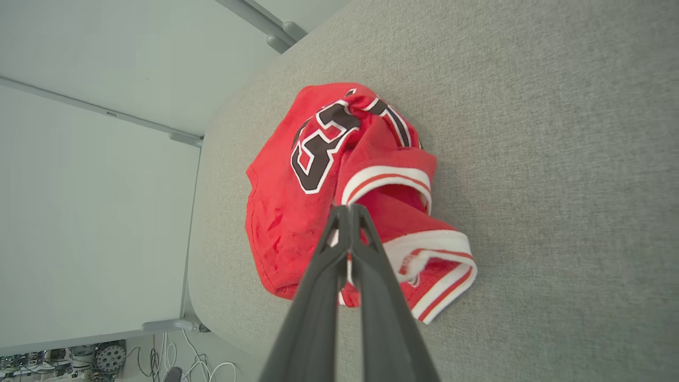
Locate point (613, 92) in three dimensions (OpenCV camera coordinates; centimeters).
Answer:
(14.0, -5.0, 12.8)

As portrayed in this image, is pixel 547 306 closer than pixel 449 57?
Yes

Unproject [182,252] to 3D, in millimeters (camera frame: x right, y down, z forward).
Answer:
(-275, 112, 452)

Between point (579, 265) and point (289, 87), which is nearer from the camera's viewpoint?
point (579, 265)

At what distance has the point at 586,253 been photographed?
12.7 centimetres

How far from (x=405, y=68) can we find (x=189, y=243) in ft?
1.247

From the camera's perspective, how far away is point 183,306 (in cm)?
44.8

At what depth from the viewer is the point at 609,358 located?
118mm

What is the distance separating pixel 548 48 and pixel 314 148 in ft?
0.495

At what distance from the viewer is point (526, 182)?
0.145 metres

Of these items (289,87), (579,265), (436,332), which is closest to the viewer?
(579,265)

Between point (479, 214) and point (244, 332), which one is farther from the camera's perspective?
point (244, 332)

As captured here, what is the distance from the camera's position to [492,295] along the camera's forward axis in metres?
0.149

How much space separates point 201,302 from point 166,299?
0.215m

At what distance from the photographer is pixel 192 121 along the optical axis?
20.59 inches

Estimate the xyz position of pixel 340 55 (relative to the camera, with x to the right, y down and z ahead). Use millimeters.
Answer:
(1, -127, 248)

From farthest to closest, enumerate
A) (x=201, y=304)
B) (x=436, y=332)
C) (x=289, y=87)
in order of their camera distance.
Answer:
(x=201, y=304) > (x=289, y=87) > (x=436, y=332)

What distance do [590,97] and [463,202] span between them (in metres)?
0.084

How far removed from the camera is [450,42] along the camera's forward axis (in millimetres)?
184

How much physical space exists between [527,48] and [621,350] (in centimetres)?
16.8

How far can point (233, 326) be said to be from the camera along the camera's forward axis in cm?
31.8

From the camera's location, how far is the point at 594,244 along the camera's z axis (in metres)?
0.125
